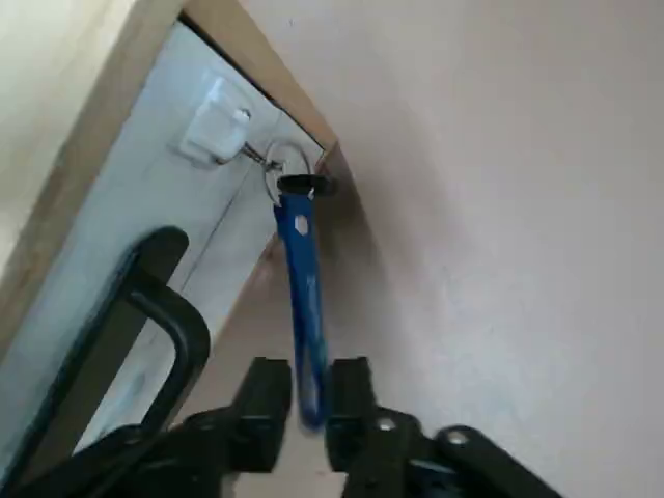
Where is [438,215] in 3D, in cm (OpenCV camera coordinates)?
(7.0, -2.6, 27.2)

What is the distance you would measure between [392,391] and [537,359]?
0.331 feet

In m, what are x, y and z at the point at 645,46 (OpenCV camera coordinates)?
(0.190, -0.127, 0.245)

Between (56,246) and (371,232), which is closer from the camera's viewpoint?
(56,246)

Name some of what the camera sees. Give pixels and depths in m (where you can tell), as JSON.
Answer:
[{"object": "white hook", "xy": [219, 129], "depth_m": 0.119}, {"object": "key", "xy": [302, 270]}, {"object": "black handle", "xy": [157, 312], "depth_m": 0.128}]

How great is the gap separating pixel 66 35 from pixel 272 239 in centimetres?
20.2

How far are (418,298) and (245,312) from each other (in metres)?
0.127

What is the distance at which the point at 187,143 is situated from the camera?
113 mm

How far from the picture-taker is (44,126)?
3.13 inches

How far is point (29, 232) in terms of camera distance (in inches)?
3.30

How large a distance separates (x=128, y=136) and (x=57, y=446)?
0.396 feet

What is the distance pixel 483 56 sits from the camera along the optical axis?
0.851ft

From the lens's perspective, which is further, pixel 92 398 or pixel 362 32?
pixel 362 32

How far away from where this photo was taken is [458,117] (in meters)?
0.265

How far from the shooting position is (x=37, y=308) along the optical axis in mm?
100

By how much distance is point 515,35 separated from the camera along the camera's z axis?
25.5 cm

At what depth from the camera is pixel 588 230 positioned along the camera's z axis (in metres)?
0.258

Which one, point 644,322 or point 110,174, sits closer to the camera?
point 110,174
